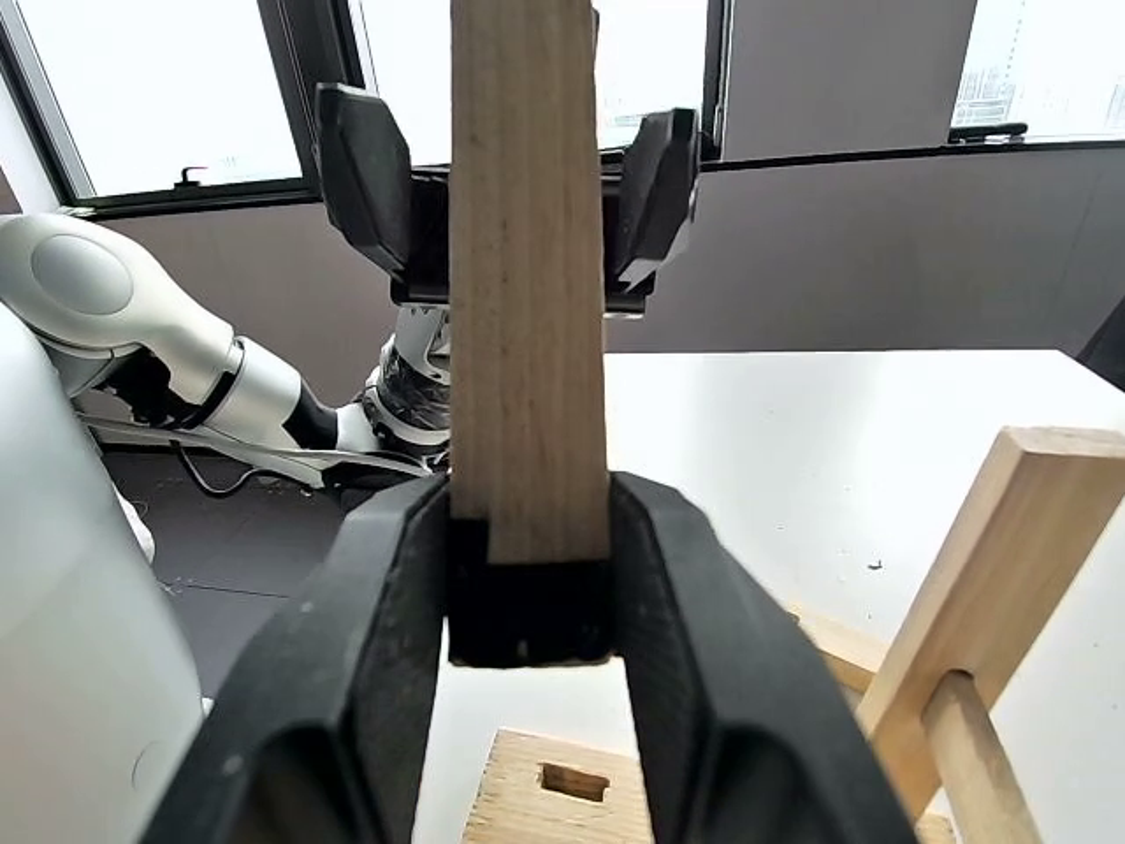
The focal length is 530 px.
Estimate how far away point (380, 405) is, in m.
0.385
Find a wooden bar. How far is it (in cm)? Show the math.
Pixel: (524, 189)
Endpoints: (450, 281), (602, 281)
Size in the image = 602 - 450 = 152 px
Real size ≈ 2.9 cm
Distance from the camera = focal length · real size / size in the image = 530 · 2.9 / 152 = 10.1 cm
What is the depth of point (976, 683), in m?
0.206
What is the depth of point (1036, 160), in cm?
109.0
